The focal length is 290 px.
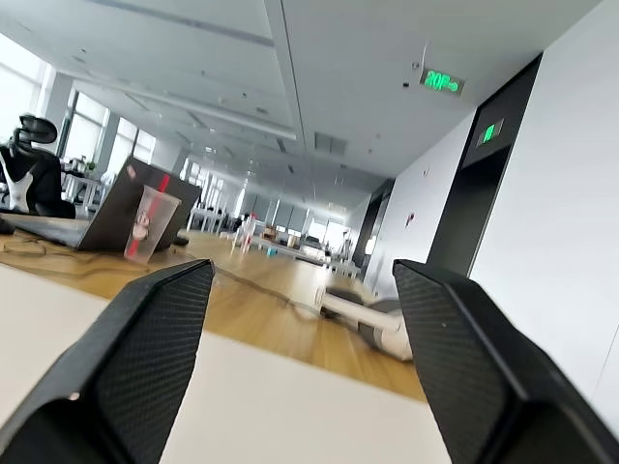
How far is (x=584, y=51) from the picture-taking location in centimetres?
129.6

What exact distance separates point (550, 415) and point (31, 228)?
2.941 ft

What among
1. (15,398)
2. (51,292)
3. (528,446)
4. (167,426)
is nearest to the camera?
(528,446)

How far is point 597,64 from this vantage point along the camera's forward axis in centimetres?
120.3

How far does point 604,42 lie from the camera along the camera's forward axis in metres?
1.176

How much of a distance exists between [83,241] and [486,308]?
2.458ft

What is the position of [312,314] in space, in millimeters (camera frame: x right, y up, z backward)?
(13, -157, -717)

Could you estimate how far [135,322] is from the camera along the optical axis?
0.062 metres

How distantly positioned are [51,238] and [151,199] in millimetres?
221

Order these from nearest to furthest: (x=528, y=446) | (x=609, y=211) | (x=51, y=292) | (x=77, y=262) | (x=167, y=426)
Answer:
(x=528, y=446) < (x=167, y=426) < (x=51, y=292) < (x=77, y=262) < (x=609, y=211)

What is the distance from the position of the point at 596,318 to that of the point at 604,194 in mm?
450

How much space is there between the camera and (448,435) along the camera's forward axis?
0.070 meters

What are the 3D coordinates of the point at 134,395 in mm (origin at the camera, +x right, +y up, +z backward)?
(-36, -30, -61)

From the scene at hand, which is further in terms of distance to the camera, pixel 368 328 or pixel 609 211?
pixel 609 211

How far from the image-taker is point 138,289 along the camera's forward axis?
0.228 feet

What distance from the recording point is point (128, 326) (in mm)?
60

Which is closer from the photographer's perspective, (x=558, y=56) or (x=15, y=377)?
(x=15, y=377)

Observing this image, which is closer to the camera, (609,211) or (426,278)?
(426,278)

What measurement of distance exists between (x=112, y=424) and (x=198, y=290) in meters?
0.042

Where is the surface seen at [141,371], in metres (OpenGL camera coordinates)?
(-0.035, -0.026, -0.063)

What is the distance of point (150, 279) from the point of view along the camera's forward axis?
73 mm

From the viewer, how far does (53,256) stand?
21.59 inches
